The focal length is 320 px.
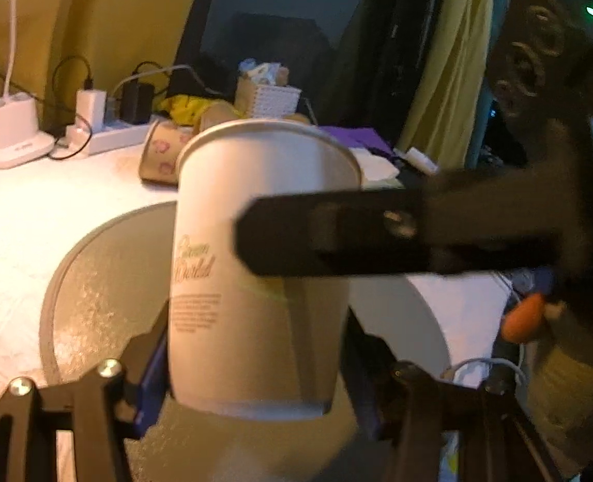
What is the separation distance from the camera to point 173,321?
0.276ft

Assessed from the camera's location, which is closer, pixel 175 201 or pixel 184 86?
pixel 175 201

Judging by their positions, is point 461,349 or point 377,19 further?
point 377,19

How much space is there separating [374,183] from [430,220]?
1.254 feet

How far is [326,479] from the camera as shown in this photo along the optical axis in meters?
0.127

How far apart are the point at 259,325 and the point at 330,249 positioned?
26mm

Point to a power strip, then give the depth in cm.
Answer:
(111, 138), 37.8 cm

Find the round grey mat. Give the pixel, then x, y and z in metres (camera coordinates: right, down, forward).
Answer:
[91,288], at (-0.137, 0.034, 0.179)

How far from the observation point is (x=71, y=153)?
1.114 feet

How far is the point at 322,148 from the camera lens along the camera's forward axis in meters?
0.092

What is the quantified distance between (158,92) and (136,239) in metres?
0.377

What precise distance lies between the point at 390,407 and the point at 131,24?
541mm

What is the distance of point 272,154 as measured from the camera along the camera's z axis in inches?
3.40

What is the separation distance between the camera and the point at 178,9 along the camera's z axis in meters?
0.390

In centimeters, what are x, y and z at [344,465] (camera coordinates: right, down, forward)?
(3.0, 11.9, 13.6)

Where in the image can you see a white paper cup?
(255,343)

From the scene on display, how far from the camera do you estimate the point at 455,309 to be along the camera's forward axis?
0.299m

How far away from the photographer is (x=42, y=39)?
25.3 cm

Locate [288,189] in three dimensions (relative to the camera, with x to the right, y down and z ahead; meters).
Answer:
(-0.002, -0.014, 0.086)

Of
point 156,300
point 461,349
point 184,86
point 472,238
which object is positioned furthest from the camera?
point 184,86
